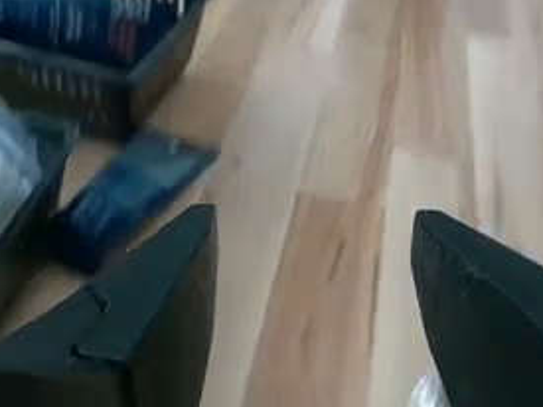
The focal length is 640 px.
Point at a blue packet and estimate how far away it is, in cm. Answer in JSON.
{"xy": [158, 166], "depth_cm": 30.7}
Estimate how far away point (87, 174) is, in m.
0.312
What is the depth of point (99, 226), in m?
0.255
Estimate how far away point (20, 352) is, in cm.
6.1
